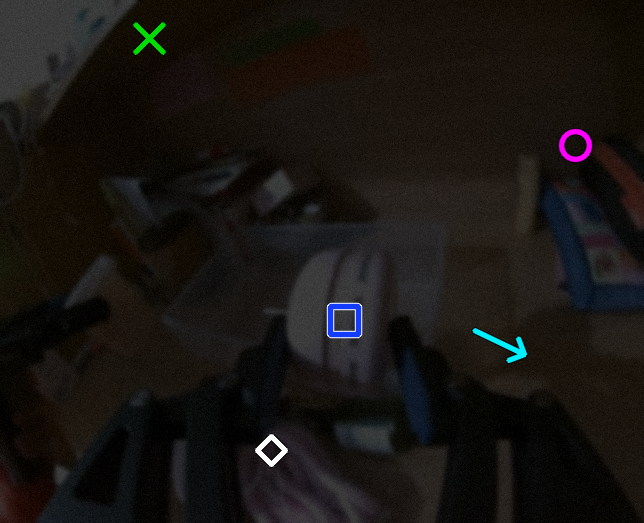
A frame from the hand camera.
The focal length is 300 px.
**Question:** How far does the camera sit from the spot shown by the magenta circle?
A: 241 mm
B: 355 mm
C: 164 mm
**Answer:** A

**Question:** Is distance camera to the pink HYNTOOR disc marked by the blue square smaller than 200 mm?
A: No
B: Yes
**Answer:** B

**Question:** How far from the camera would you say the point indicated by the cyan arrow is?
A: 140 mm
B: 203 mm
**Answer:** B

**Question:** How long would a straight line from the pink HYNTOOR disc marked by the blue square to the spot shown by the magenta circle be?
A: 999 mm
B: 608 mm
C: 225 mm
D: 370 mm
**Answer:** D

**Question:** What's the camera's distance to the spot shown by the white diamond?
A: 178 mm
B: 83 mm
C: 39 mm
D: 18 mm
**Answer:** A

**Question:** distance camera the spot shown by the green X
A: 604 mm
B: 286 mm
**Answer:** B

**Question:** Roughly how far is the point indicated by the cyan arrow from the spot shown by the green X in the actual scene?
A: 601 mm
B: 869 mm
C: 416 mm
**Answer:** A

